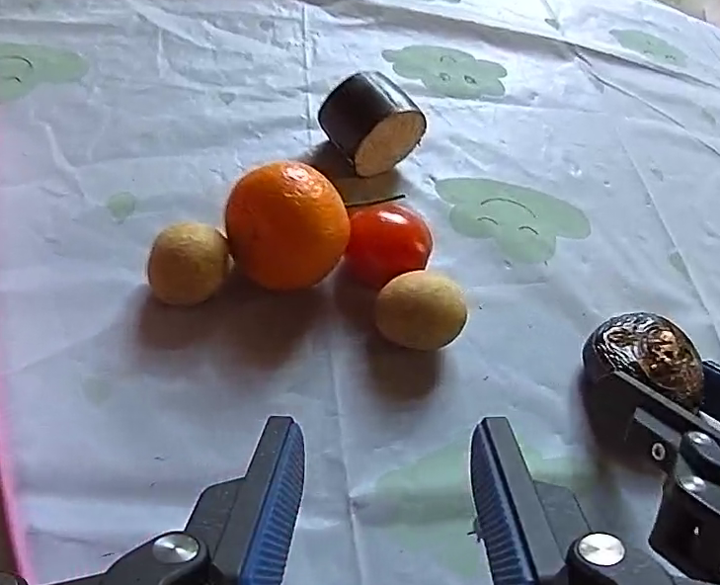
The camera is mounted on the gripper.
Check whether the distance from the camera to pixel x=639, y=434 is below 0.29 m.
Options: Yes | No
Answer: Yes
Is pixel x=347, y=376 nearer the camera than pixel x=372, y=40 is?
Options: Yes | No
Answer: Yes
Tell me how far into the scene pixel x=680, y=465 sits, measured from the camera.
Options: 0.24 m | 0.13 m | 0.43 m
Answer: 0.13 m
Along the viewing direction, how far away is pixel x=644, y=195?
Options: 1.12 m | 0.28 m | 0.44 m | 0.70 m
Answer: 0.28 m
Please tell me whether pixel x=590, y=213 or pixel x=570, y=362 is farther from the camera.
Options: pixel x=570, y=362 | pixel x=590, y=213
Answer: pixel x=590, y=213
